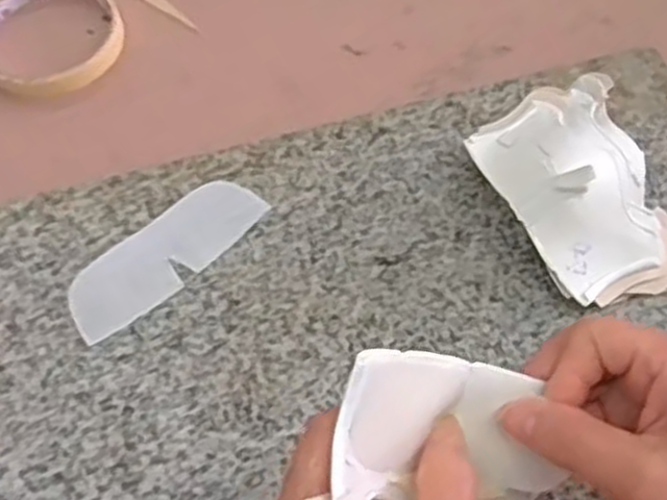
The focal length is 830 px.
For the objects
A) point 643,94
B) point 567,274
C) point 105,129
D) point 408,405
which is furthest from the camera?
point 105,129

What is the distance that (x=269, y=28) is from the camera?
0.54 m

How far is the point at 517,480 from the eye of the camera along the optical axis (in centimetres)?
31.9

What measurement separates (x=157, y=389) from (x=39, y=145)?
179 mm

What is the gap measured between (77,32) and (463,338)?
31.8cm

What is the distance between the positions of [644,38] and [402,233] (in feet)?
0.74

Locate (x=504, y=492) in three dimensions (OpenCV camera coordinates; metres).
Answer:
(0.067, 0.093, 0.321)

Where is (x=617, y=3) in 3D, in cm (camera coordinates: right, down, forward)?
(19.3, -16.7, 53.0)

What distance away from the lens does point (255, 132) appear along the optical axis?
1.667 feet

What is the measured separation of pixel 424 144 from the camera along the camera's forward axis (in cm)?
46.3

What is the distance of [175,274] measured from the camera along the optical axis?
0.44 metres

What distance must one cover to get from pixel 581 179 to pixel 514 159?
39 mm

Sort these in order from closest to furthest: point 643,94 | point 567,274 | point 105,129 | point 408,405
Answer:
point 408,405, point 567,274, point 643,94, point 105,129

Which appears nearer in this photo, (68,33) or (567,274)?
(567,274)

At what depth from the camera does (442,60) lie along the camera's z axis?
0.52 m

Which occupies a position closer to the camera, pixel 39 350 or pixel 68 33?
pixel 39 350

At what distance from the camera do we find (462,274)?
0.43 m

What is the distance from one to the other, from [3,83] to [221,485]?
28.7 cm

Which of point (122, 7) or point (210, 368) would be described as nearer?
point (210, 368)

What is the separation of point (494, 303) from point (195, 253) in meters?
0.16

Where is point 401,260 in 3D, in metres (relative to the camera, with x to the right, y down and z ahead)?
(0.037, 0.005, 0.433)

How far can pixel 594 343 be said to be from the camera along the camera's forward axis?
29.8 cm

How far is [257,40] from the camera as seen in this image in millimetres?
539
